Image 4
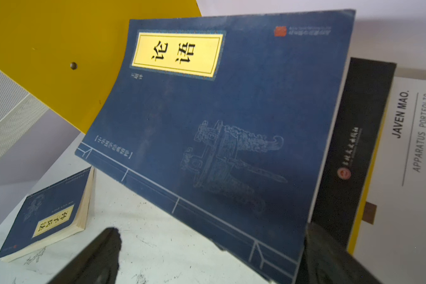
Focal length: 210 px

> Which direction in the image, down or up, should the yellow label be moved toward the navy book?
Down.
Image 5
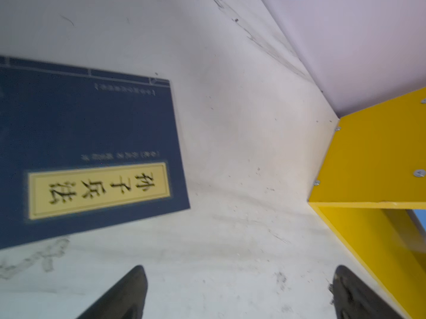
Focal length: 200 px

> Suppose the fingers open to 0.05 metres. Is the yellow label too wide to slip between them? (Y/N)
N.
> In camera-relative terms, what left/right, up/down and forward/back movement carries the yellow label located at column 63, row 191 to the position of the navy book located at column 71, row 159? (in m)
0.000 metres to the right, then 0.022 metres up, then 0.007 metres forward.
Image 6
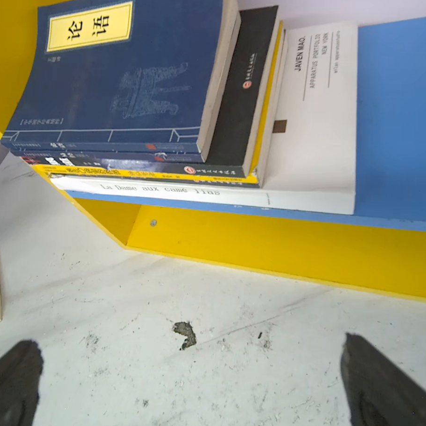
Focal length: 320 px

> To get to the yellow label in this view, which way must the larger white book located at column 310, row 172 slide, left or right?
Left.
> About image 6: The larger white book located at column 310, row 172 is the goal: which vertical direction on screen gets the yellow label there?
Down.
